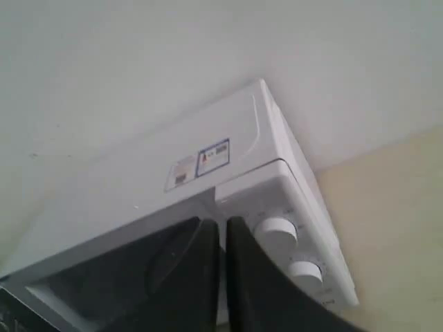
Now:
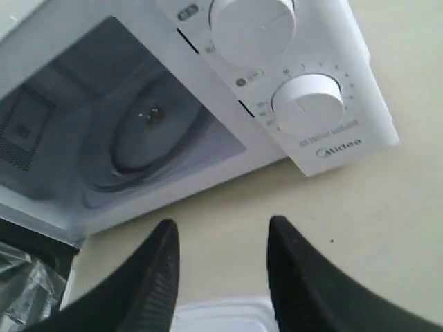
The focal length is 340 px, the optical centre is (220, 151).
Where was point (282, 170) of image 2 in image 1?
hidden
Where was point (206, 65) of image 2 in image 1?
hidden
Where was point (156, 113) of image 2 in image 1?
hidden
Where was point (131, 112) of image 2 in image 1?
[165, 250]
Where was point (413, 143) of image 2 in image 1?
[369, 305]
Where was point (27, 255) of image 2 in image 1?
out of view
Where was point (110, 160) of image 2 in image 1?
[146, 290]
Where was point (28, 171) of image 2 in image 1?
[83, 294]
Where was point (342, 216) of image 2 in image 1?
out of view
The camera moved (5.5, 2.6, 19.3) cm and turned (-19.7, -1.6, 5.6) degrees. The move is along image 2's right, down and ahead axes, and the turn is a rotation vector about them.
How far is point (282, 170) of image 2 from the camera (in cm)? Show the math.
Same point in image 1: hidden, so can't triangulate
Depth by eye ≈ 37.2 cm
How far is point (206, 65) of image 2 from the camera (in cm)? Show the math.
Same point in image 1: hidden, so can't triangulate
Depth by eye ≈ 23.1 cm
